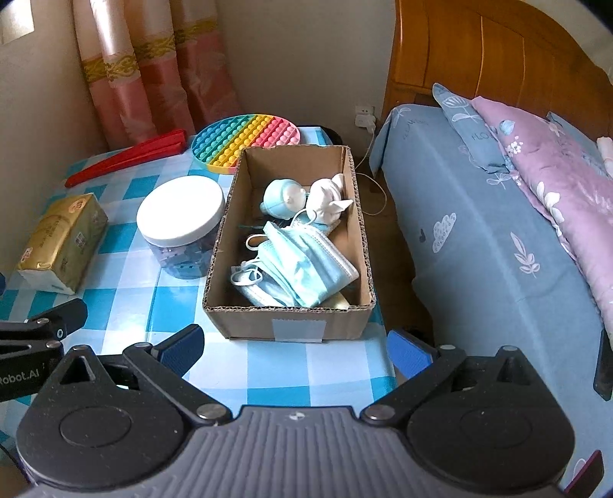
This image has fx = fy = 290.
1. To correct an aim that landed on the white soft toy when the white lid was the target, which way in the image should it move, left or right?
left
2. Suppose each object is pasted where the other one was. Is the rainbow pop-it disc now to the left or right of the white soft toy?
right
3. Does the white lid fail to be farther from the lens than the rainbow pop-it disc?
yes
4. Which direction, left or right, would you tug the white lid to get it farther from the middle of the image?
left
